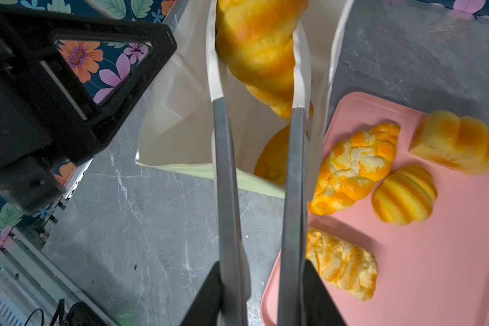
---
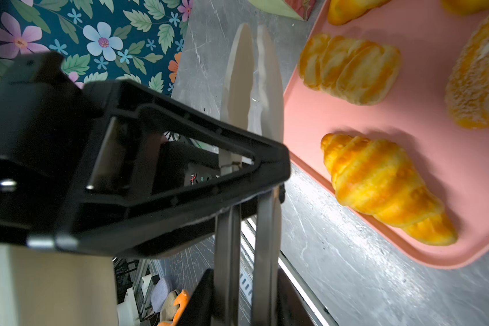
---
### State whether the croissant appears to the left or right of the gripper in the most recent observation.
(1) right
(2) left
1

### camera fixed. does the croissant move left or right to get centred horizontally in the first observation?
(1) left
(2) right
1

